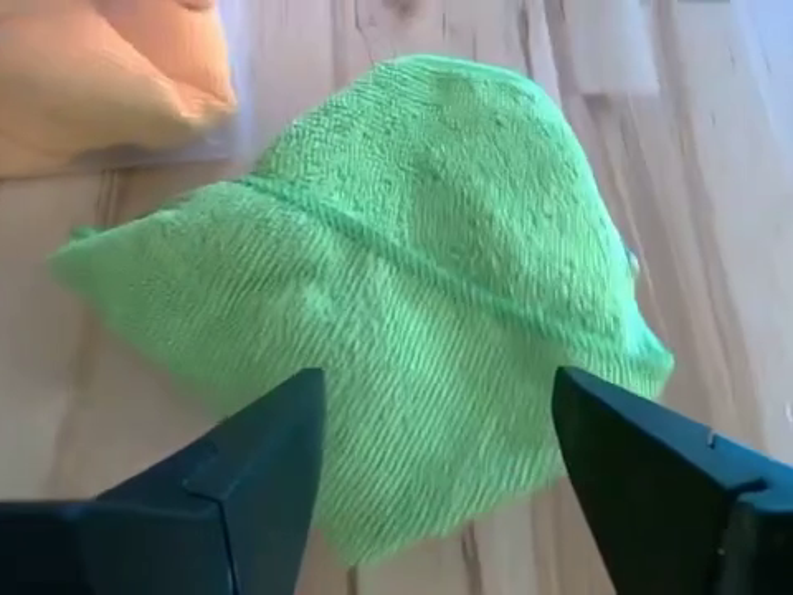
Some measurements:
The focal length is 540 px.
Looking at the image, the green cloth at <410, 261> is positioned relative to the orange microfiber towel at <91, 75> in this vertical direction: down.
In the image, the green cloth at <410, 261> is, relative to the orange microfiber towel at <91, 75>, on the right.
